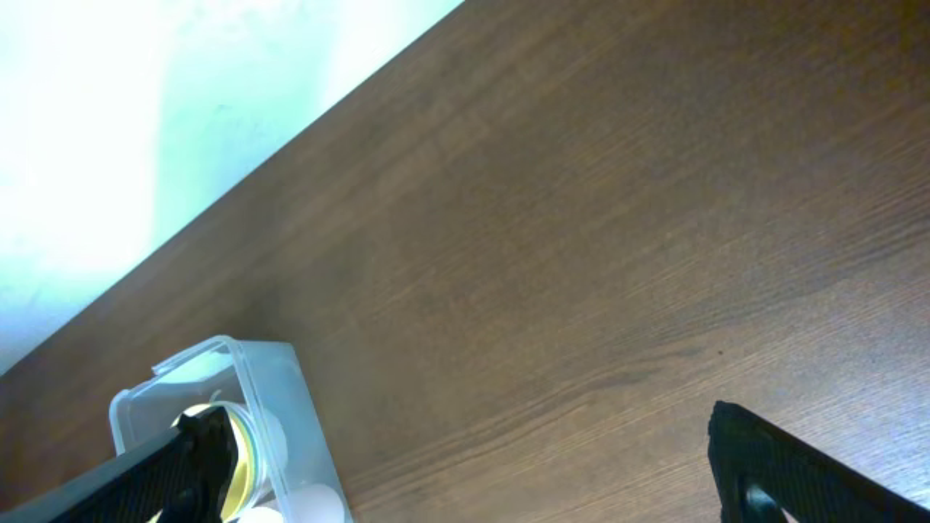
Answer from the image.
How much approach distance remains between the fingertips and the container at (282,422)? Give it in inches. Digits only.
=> 10.6
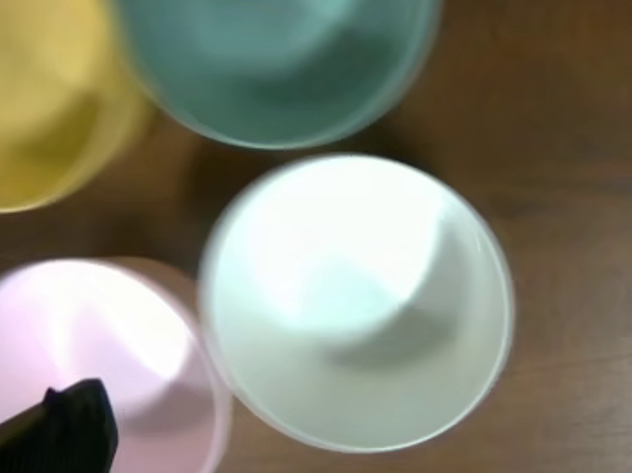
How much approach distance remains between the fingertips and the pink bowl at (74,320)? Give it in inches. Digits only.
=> 6.4
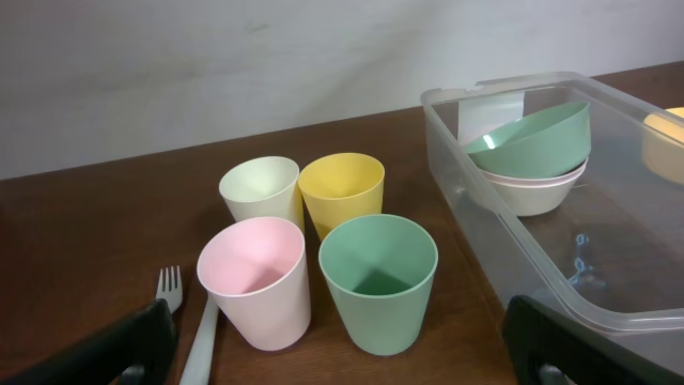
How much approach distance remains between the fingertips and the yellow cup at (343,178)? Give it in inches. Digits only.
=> 9.7
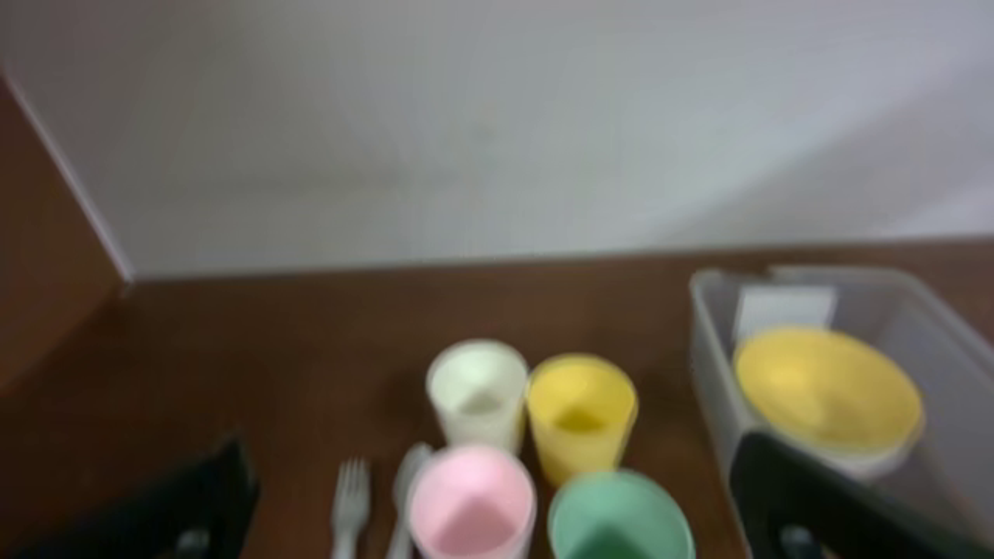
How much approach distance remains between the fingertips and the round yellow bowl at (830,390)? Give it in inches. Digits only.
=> 10.4
